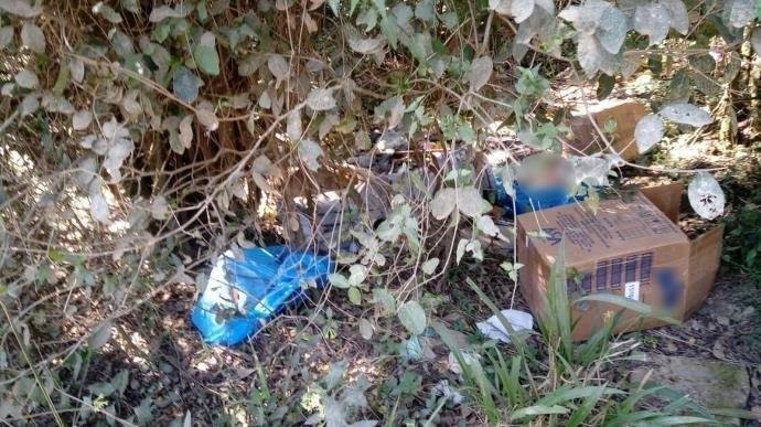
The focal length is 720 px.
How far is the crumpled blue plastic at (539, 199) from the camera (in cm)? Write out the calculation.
Edge pixels: (493, 183), (583, 198)
Actual size ≈ 31.9 cm
Apparent size = √((583 − 493)² + (198 − 183)²) = 91 px
Depth = focal length × actual size / apparent size = 720 × 31.9 / 91 = 252.4 cm
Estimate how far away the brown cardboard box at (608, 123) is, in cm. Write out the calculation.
Edge pixels: (571, 112), (649, 112)
Actual size ≈ 30.4 cm
Apparent size = 649 − 571 = 78 px
Depth = focal length × actual size / apparent size = 720 × 30.4 / 78 = 280.6 cm
